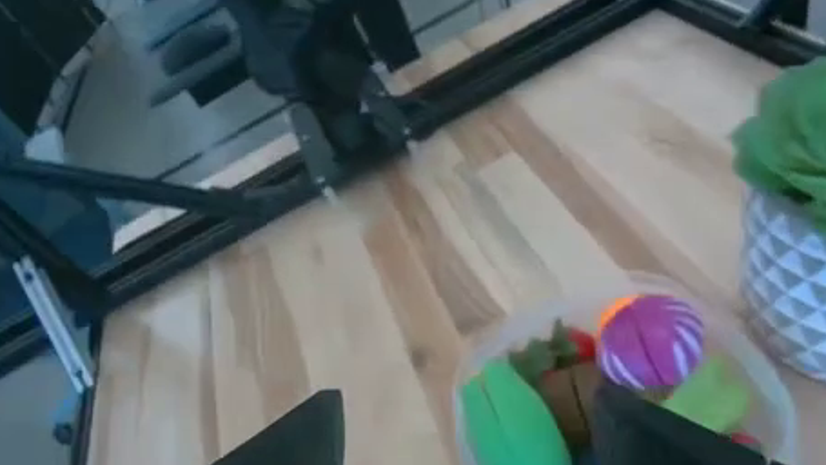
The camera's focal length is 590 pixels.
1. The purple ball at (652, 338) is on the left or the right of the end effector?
The lateral correction needed for the purple ball at (652, 338) is to the right.
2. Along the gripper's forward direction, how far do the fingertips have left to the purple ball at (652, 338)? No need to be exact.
Counting only the direction the gripper points, the purple ball at (652, 338) is ahead of the jaw tips by 18 centimetres.
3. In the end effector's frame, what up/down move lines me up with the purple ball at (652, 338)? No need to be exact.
The up/down move of the end effector in its own frame that lines it up with the purple ball at (652, 338) is 6 centimetres down.
